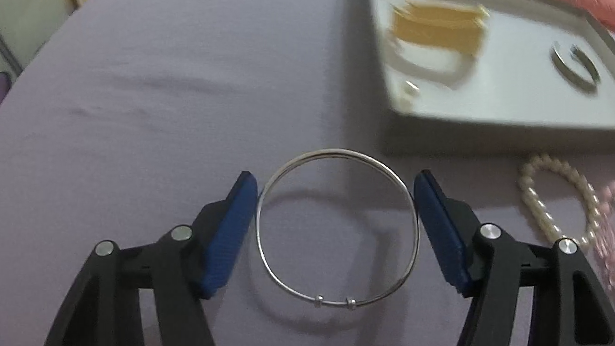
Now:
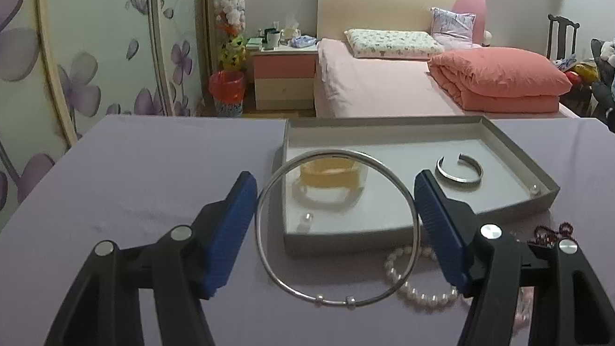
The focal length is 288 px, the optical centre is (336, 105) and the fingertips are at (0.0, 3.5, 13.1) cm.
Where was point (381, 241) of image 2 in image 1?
[512, 143]
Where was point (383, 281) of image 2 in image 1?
[517, 206]
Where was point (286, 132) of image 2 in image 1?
out of view
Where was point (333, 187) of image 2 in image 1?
[440, 48]
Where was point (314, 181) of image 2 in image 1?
[412, 34]
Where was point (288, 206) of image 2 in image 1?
[381, 65]
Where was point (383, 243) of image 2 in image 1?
[514, 147]
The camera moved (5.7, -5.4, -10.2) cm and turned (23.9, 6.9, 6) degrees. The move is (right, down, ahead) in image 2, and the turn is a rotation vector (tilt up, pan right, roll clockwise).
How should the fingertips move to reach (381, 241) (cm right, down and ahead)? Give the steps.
In image 1: (512, 143)
Lens distortion: too large to triangulate
Depth ~ 23.3 cm
Right of the camera ~ 4.0 cm
Down from the camera ~ 12.1 cm
From the fingertips = (right, down, depth) - fingertips = (4.0, 12.1, 23.3) - (0.0, 3.5, 13.1) = (4.0, 8.6, 10.2) cm
Between the fingers? no
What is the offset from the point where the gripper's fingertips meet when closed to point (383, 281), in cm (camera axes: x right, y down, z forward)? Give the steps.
In image 1: (517, 206)
Lens distortion: too large to triangulate
Depth ~ 21.1 cm
Right of the camera ~ 4.1 cm
Down from the camera ~ 15.2 cm
From the fingertips = (right, down, depth) - fingertips = (4.1, 15.2, 21.1) - (0.0, 3.5, 13.1) = (4.1, 11.7, 8.0) cm
Between the fingers? no
